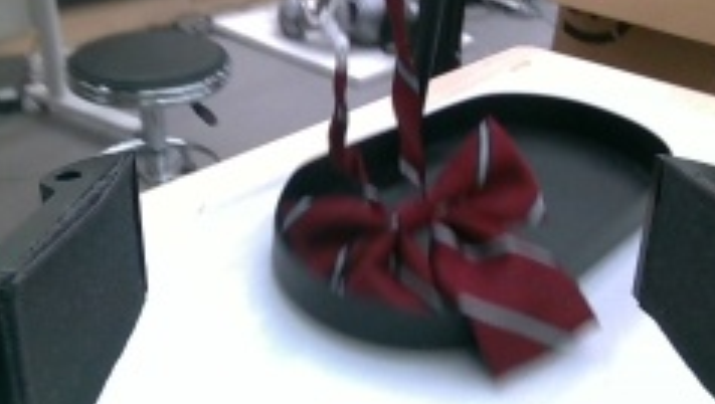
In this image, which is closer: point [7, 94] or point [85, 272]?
Point [85, 272].
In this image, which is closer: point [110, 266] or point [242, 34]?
Point [110, 266].
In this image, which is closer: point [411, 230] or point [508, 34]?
Point [411, 230].
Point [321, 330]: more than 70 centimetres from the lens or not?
Nope.
